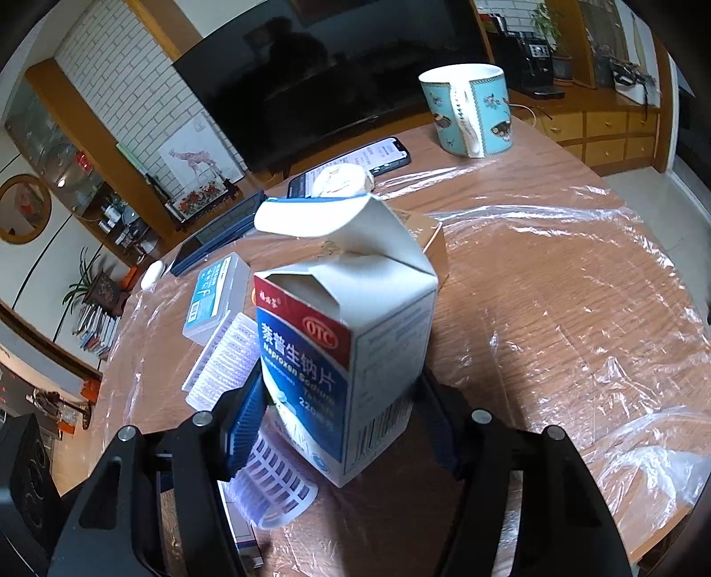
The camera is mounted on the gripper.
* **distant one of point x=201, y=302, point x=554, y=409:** Point x=201, y=302.
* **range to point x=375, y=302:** 66 millimetres.
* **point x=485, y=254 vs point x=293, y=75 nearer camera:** Point x=485, y=254.
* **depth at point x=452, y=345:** 140 millimetres.
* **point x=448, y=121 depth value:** 202 millimetres.
